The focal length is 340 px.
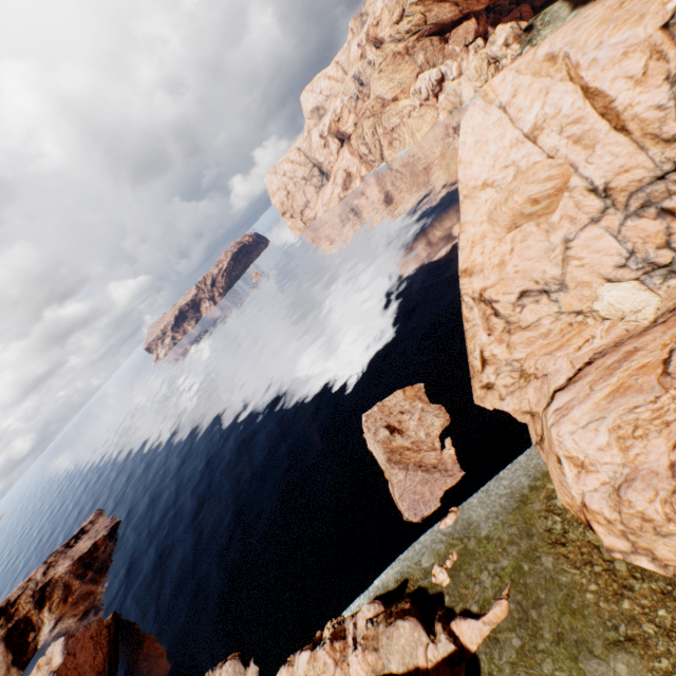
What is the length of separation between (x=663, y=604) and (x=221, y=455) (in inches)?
2318

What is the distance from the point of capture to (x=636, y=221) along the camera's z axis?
20156 millimetres

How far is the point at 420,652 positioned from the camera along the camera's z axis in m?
19.3

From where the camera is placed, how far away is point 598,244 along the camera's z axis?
22297mm

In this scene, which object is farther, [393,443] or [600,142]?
[393,443]

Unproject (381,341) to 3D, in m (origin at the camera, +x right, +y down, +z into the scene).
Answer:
(6.38, 0.54, 49.19)

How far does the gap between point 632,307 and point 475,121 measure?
57.1 ft

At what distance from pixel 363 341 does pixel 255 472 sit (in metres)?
25.2

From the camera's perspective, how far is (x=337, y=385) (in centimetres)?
4972

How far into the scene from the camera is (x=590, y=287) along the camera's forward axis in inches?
931

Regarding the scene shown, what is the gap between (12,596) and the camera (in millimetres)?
62531

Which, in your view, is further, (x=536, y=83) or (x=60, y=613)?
(x=60, y=613)

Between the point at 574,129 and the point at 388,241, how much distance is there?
53635mm

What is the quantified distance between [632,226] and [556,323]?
28.3ft

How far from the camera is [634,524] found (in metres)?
15.2

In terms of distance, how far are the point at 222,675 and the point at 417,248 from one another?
6060cm

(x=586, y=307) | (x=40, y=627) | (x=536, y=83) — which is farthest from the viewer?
(x=40, y=627)

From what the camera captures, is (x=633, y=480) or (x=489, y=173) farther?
(x=489, y=173)

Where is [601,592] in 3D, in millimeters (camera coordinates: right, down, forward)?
(12560, 12107, 16109)

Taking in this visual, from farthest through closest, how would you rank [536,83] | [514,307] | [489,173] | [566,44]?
[514,307], [489,173], [536,83], [566,44]

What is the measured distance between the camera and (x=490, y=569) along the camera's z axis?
20625 millimetres

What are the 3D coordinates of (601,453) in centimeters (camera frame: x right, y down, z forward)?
(1327, 582, 1702)

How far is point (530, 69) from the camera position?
858 inches
